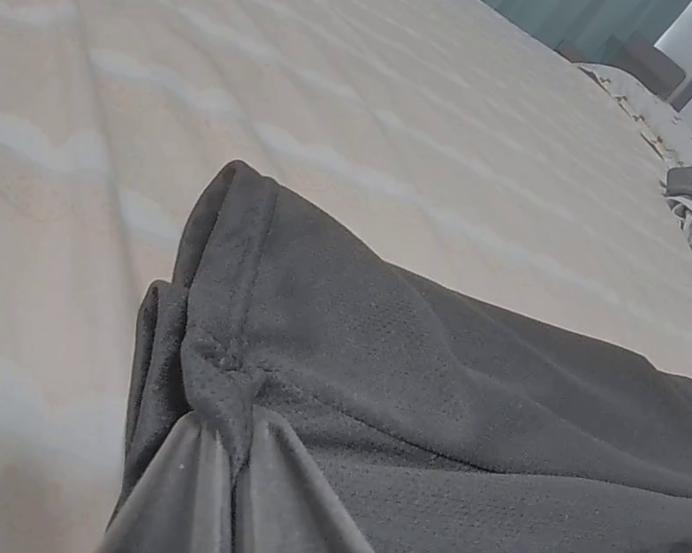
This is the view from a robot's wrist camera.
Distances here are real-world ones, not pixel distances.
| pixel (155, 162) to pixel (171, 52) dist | 0.081m. |
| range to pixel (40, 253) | 0.108m. |
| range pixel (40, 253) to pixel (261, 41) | 0.207m. |
